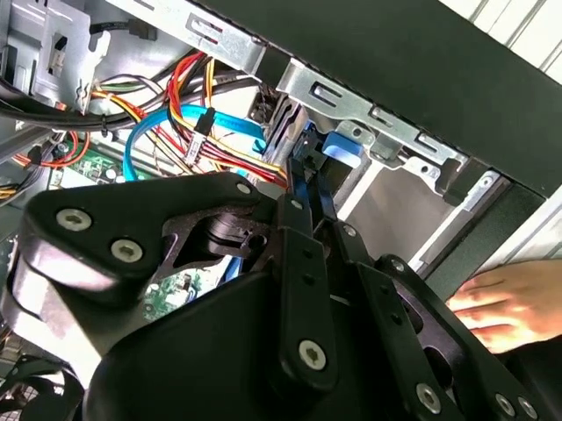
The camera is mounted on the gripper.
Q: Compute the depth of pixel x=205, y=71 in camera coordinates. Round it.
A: Approximately 20 cm.
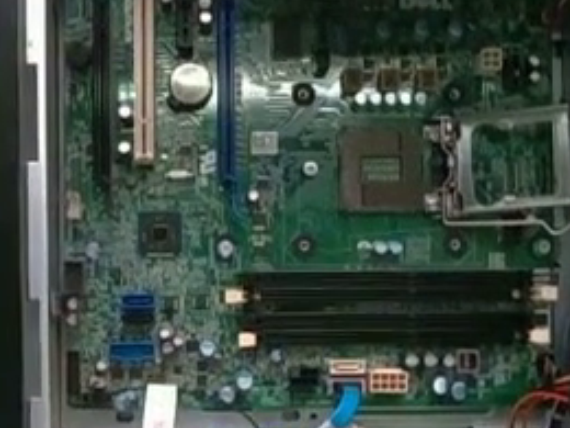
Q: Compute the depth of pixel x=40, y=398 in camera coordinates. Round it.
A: Approximately 27 cm.
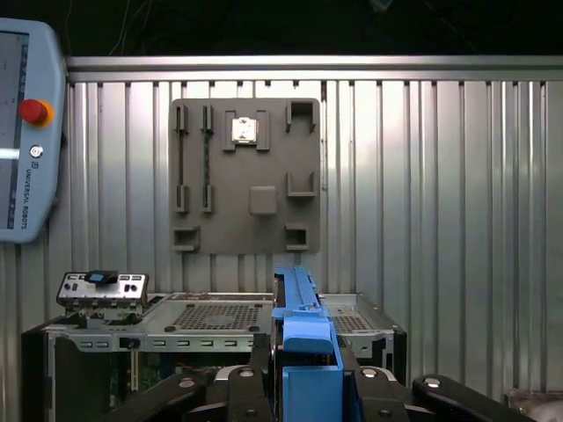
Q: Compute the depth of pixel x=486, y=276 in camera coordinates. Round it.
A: Approximately 50 cm.
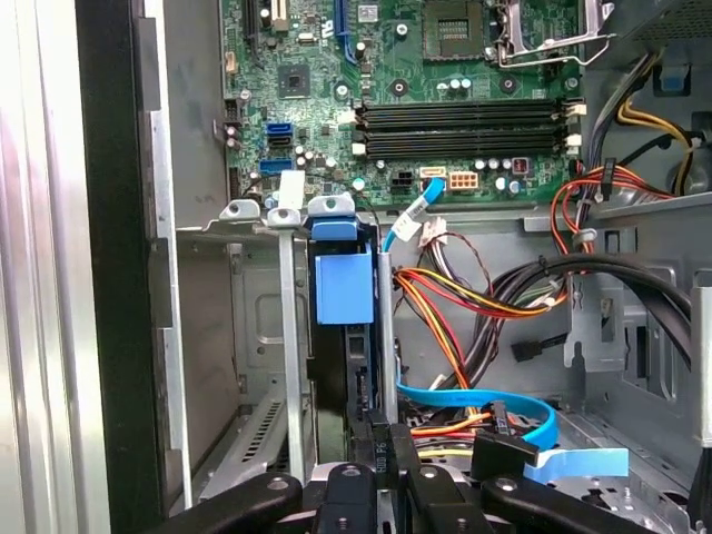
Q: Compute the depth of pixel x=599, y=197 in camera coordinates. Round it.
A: Approximately 29 cm.
